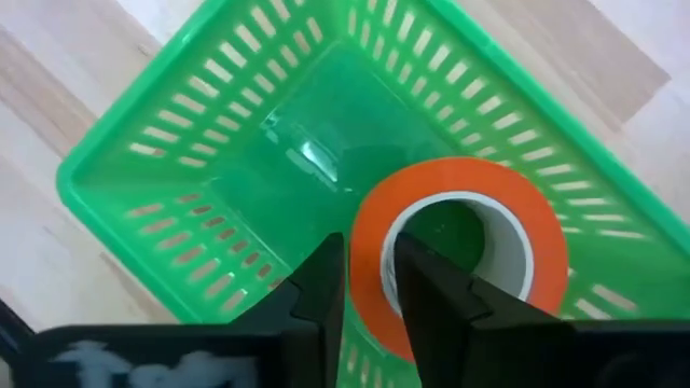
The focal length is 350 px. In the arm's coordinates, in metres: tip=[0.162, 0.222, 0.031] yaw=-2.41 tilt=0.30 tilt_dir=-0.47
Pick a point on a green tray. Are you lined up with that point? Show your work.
Green tray: pixel (194, 162)
Going straight down, the gripper lands at: (377, 253)
Gap right in the picture ~ -0.078 m
Gap up in the picture ~ 0.028 m
Picture right, in the arm's axes = (cos(yaw), sin(yaw)) = (cos(-2.41), sin(-2.41)) = (-0.744, -0.668)
Picture up, in the arm's axes = (-sin(yaw), cos(yaw)) = (0.668, -0.744)
Move = gap right * picture right + gap up * picture up = -0.078 * (-0.744, -0.668) + 0.028 * (0.668, -0.744) = (0.077, 0.031) m
Target = tip + move = (0.162, 0.222) + (0.077, 0.031) = (0.239, 0.253) m
Distance to move = sqrt(0.077**2 + 0.031**2) = 0.083 m
Lined up (within 0.02 m)? 0.083 >= 0.02, so no
